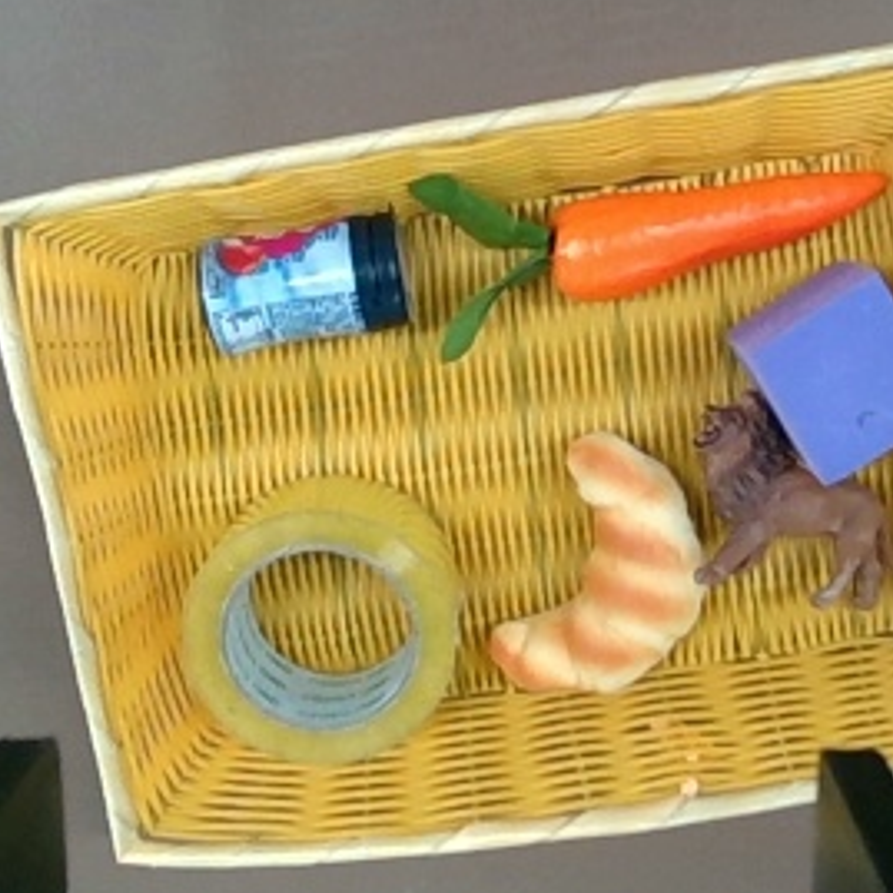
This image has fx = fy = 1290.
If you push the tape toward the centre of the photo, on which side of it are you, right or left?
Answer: left
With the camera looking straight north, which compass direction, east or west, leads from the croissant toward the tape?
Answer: west
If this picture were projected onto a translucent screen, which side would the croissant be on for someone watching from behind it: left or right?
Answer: left
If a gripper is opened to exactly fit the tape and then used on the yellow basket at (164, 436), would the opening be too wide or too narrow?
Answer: too narrow
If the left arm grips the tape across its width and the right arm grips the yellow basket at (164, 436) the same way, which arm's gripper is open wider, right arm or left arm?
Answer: right arm
